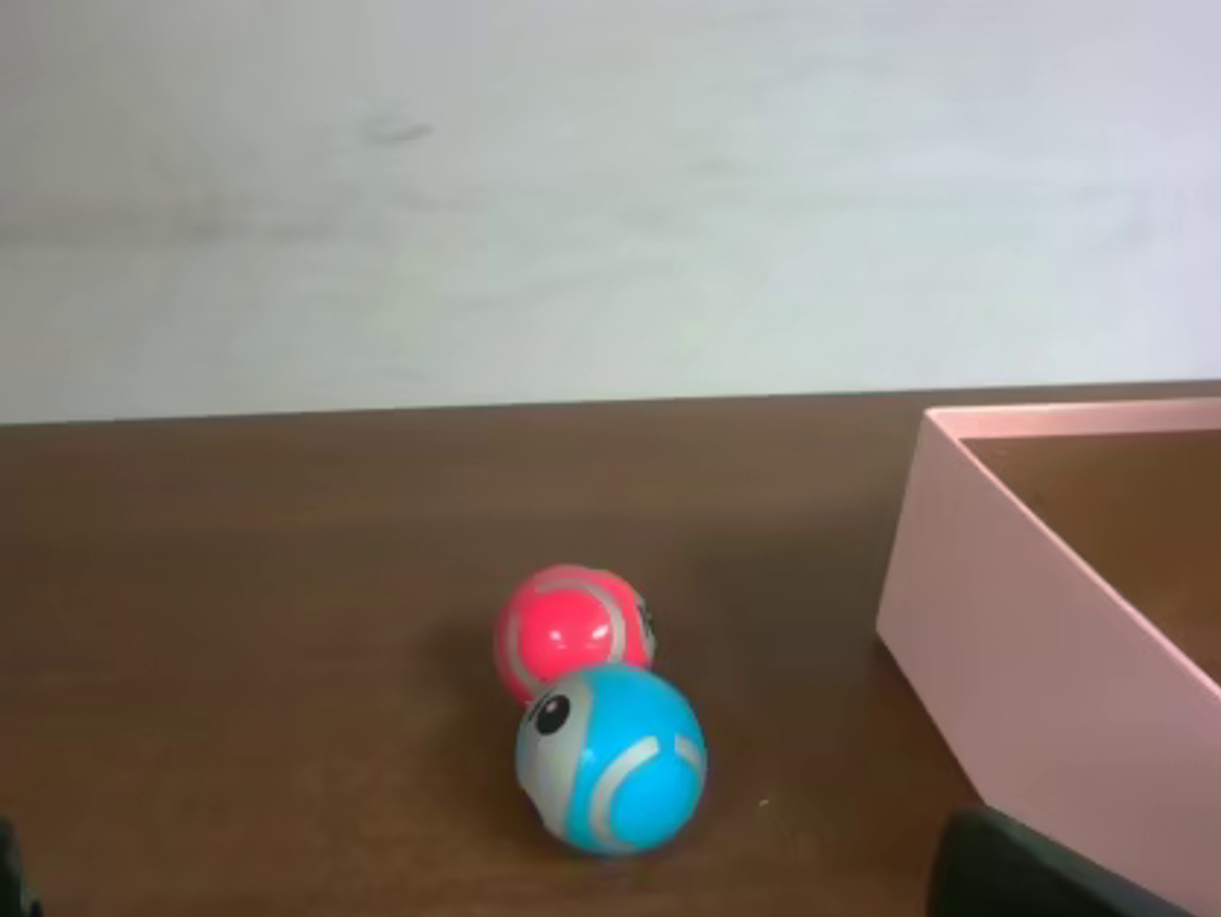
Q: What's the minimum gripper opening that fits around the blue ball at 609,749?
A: 53 millimeters
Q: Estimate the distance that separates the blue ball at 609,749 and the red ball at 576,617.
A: 64 millimeters
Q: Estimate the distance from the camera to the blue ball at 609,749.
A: 275 millimeters
